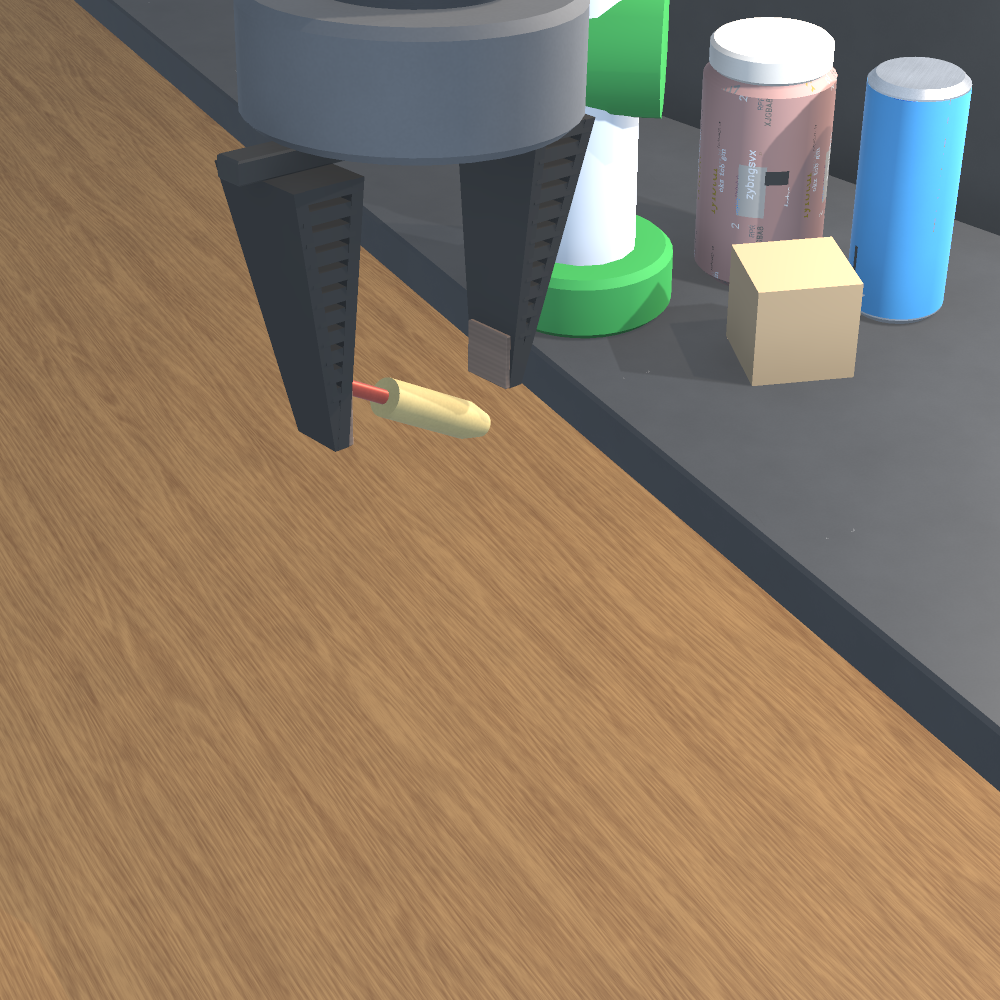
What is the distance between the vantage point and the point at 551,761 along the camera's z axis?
164.3 cm

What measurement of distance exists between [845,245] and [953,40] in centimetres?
13.0

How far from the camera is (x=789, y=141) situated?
994 millimetres

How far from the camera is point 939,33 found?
1075 millimetres

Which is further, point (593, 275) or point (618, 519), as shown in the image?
point (618, 519)

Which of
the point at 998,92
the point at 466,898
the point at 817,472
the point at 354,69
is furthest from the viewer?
the point at 466,898

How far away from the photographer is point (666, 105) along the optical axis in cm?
125.0

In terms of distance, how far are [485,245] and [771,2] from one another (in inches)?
28.35

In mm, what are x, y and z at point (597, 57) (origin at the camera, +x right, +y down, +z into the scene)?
(48, -219, 927)

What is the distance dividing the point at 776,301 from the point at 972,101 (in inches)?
9.18

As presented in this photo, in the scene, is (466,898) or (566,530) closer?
(466,898)

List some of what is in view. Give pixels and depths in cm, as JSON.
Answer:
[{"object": "can", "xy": [908, 185], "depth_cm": 96.6}, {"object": "jar", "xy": [763, 137], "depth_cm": 99.2}]

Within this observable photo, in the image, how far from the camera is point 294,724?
1688 millimetres

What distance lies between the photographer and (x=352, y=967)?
57.14 inches

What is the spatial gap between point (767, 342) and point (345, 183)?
1.797 ft

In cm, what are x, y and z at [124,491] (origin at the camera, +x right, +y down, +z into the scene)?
(-40.2, -0.9, 200.3)

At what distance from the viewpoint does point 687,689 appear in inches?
67.75

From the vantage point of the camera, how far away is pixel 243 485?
2010 mm
